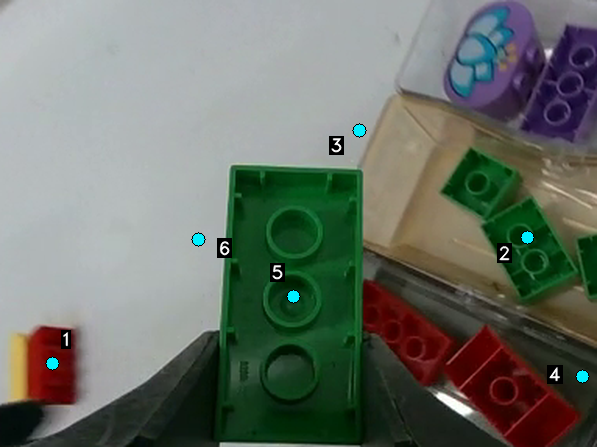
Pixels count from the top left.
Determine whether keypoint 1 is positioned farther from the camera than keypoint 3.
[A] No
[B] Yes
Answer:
B
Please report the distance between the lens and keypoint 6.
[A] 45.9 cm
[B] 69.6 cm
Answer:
A
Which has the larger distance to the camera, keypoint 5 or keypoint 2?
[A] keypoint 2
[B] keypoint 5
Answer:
A
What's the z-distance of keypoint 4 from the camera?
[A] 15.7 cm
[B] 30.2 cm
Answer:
B
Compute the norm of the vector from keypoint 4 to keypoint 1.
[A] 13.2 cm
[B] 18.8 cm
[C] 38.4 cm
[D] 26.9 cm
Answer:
C
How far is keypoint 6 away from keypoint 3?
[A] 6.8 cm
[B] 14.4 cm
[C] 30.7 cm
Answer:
B
